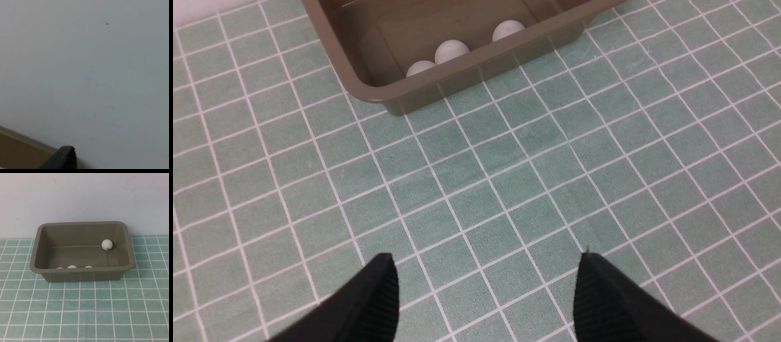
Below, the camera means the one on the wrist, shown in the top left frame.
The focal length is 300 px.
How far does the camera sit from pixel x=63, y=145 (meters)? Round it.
Approx. 0.67 meters
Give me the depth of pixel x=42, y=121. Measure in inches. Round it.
Approx. 26 inches
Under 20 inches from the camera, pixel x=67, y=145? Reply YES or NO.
NO
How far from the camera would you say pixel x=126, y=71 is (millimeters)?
Approx. 521 millimeters
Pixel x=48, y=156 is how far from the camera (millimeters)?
Approx. 660 millimeters
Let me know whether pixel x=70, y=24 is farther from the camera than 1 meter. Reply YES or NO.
NO
